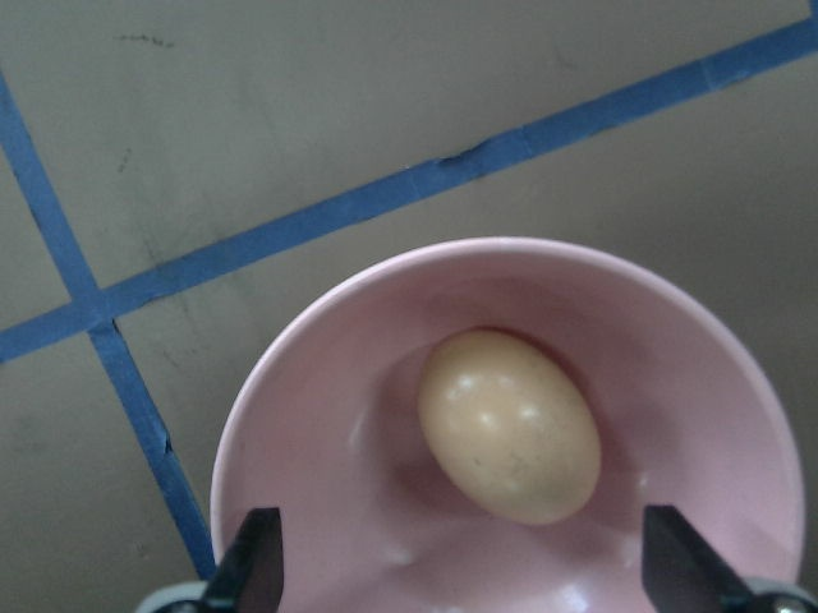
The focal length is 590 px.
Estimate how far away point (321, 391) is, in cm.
16.3
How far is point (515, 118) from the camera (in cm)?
17.5
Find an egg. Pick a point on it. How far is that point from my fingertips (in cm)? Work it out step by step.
Where the fingertips would meet: at (458, 520), depth ≈ 16.0 cm
Egg: at (506, 422), depth ≈ 15.8 cm
Ahead = object depth − fingertip depth = 15.8 − 16.0 = -0.2 cm
Right of the fingertips ≈ 1.3 cm
Down from the fingertips ≈ -2.7 cm
Straight-line distance = √(ahead² + right² + down²) = √((-0.2)² + 1.3² + (-2.7)²) = 3.0 cm
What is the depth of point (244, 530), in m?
0.133
